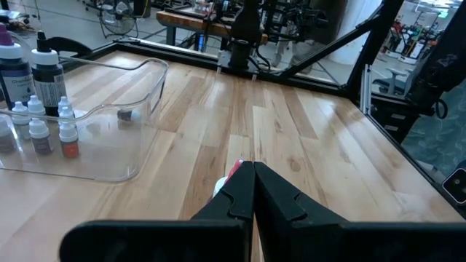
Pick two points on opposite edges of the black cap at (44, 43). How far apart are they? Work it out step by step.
True span ≈ 2.5 cm
Opposite edges: (44, 33), (44, 52)
Span in pixels = 52 - 33 = 19 px
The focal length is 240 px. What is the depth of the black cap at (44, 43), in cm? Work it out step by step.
Depth = focal length · true span / span in pixels = 240 · 2.5 / 19 = 31.6 cm
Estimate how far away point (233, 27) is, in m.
0.641
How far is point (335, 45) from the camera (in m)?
0.687
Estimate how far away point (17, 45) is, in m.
0.309
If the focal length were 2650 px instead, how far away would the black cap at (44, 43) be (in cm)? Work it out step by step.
Depth = focal length · true span / span in pixels = 2650 · 2.5 / 19 = 348.7 cm
